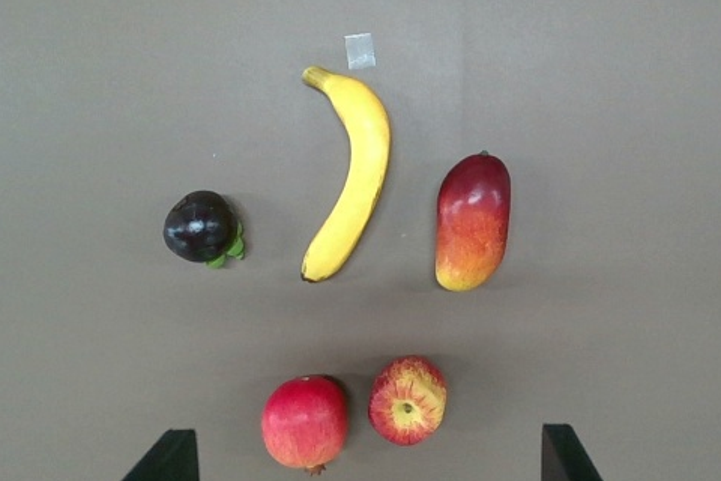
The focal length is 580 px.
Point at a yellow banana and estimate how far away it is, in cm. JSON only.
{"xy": [361, 108], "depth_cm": 50.0}
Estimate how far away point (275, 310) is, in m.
0.549
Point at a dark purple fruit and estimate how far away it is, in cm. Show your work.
Location: (203, 227)
Endpoints: (187, 194), (216, 267)
Span in pixels = √((216 - 187)² + (267 - 194)²) = 79 px
Physical span ≈ 6.9 cm
Depth = focal length · physical span / span in pixels = 580 · 6.9 / 79 = 50.7 cm
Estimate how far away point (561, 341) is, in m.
0.553
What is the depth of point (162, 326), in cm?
55.1
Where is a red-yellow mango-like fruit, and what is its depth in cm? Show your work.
Location: (476, 190)
Endpoints: (471, 289), (475, 156)
Span in pixels = √((475 - 471)² + (289 - 156)²) = 133 px
Physical span ≈ 11.5 cm
Depth = focal length · physical span / span in pixels = 580 · 11.5 / 133 = 50.2 cm
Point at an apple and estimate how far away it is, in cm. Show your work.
Location: (407, 400)
Endpoints: (407, 356), (407, 445)
Span in pixels = 445 - 356 = 89 px
Physical span ≈ 7.5 cm
Depth = focal length · physical span / span in pixels = 580 · 7.5 / 89 = 48.9 cm
